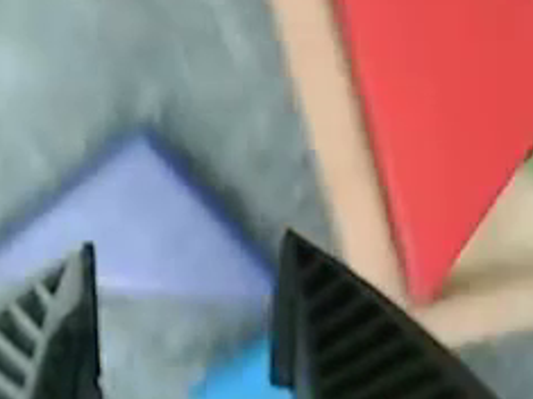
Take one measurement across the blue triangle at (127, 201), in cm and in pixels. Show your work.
Actual span ≈ 3.3 cm
Edges: (121, 294), (133, 131)
Span in the image = √((133 − 121)² + (294 − 131)²) = 163 px
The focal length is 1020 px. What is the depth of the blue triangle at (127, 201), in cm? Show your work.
Distance = focal length × actual span / span in the image = 1020 × 3.3 / 163 = 20.7 cm
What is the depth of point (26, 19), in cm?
19.5
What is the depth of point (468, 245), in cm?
20.4
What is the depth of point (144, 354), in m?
0.21
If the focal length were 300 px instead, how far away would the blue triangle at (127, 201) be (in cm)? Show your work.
Distance = focal length × actual span / span in the image = 300 × 3.3 / 163 = 6.1 cm
